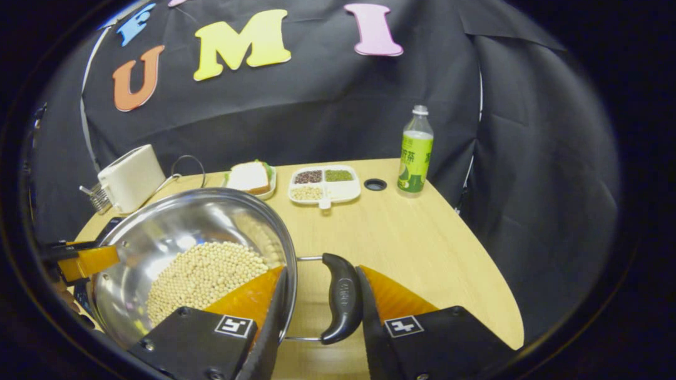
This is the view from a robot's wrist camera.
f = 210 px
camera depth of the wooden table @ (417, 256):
28.4 centimeters
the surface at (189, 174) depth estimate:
65.9 centimeters
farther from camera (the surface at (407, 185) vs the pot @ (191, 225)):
the surface at (407, 185)
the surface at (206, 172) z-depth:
68.3 centimeters
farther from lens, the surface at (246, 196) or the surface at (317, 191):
the surface at (317, 191)
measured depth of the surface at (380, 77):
58.4 centimeters
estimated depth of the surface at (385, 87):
60.5 centimeters
